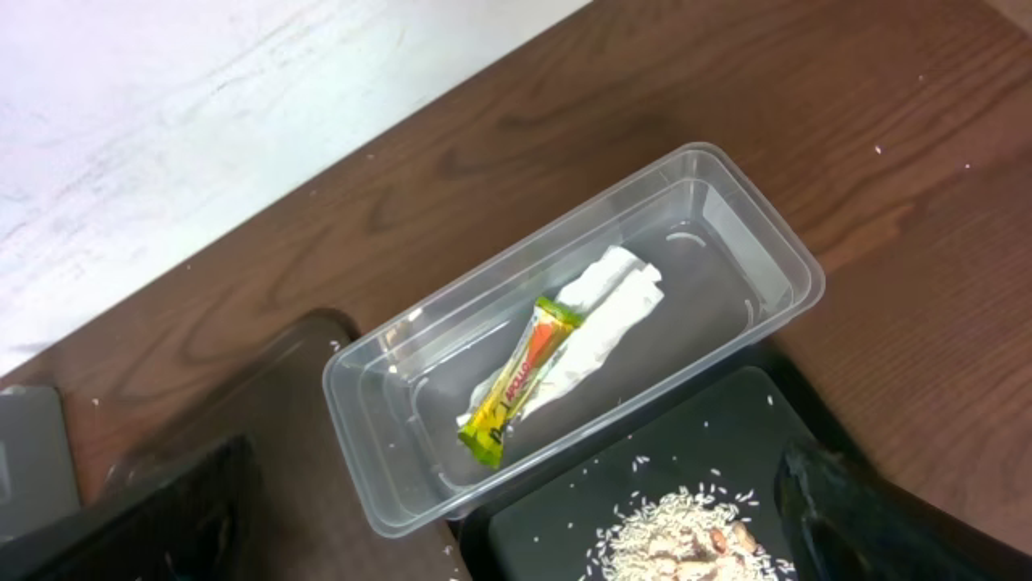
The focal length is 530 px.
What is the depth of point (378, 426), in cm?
39.1
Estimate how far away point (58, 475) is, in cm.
52.2
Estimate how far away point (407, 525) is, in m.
0.326
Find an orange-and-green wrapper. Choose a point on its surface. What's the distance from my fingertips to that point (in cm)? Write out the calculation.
Where the fingertips would meet: at (510, 480), depth ≈ 9.5 cm
Orange-and-green wrapper: at (553, 323), depth ≈ 42.3 cm
Forward = object depth - fingertip depth = 42.3 - 9.5 = 32.8 cm
Right of the fingertips ≈ 3.5 cm
Down from the fingertips ≈ -0.6 cm
Straight-line distance = √(forward² + right² + down²) = √(32.8² + 3.5² + (-0.6)²) = 33.0 cm
